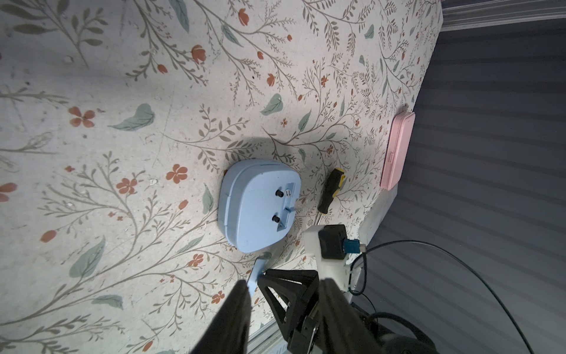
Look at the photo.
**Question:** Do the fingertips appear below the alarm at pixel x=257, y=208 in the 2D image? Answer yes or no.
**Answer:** yes

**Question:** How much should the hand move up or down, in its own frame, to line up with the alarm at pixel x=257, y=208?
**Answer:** 2.8 cm down

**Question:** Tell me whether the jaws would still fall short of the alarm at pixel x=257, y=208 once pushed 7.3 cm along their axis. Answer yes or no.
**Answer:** yes

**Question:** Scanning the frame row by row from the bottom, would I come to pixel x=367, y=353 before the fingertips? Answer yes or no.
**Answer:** yes

